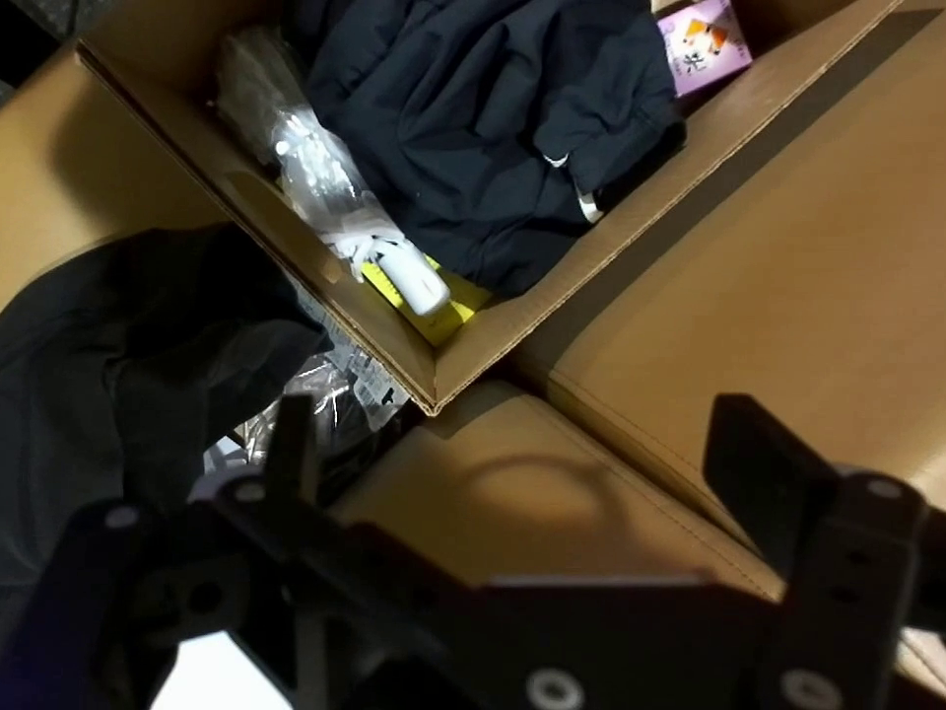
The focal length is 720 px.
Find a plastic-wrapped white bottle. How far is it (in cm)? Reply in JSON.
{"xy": [411, 277], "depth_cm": 52.3}
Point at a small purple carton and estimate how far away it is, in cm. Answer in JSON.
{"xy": [701, 45], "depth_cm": 48.5}
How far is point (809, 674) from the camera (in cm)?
7.1
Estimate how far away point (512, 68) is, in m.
0.426
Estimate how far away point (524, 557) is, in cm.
37.1
